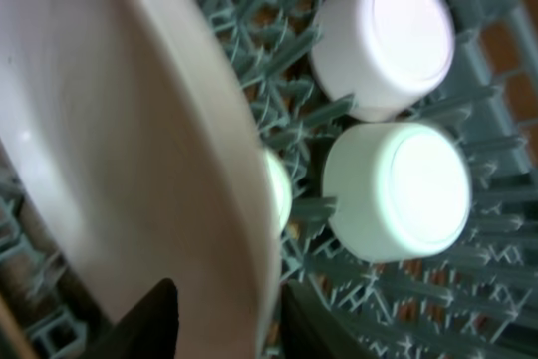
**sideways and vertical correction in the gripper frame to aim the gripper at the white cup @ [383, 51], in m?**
right: 0.101 m, then up: 0.059 m

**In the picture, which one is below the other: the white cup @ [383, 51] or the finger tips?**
the finger tips

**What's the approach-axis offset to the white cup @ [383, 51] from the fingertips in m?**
~0.156 m

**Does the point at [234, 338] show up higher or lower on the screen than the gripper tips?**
lower

